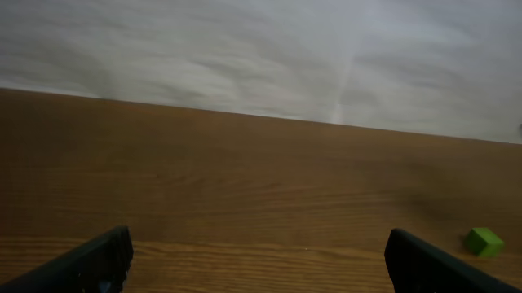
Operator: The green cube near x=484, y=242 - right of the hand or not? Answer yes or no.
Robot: yes
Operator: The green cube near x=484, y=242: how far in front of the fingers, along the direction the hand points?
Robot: 19.9 cm
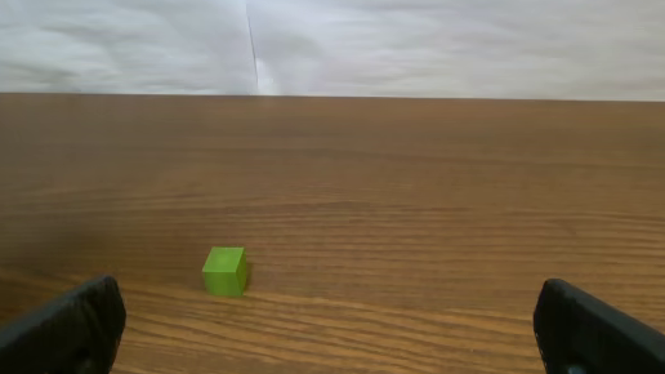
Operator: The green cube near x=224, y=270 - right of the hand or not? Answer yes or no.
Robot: no
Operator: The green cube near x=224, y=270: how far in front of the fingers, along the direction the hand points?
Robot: 17.2 cm
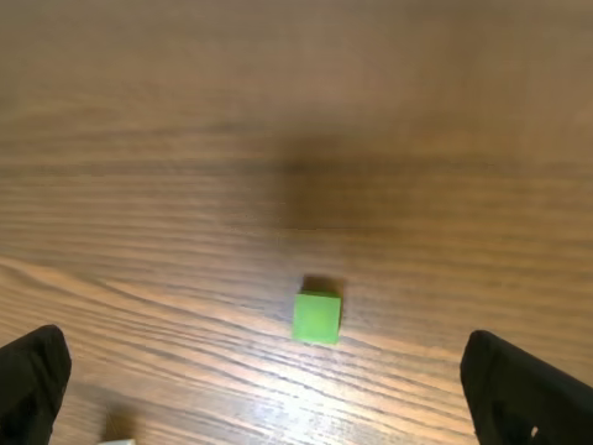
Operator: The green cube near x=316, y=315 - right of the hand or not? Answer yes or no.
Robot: yes
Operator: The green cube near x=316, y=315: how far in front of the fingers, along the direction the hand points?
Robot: 11.5 cm
